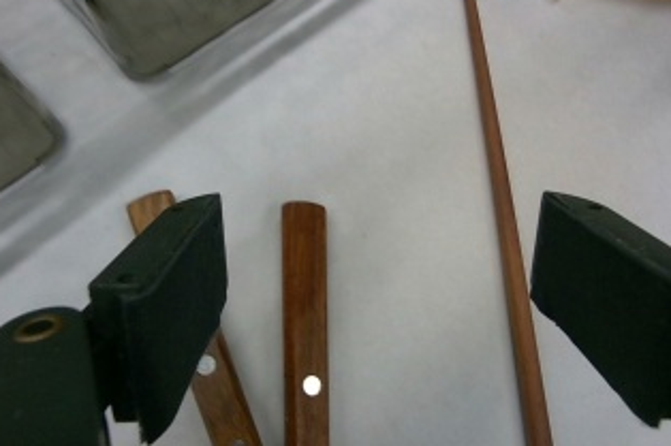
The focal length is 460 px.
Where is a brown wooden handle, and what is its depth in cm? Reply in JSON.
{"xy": [302, 214], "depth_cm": 16.2}
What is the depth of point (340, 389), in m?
0.157
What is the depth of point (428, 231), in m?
0.179
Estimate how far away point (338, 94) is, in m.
0.191
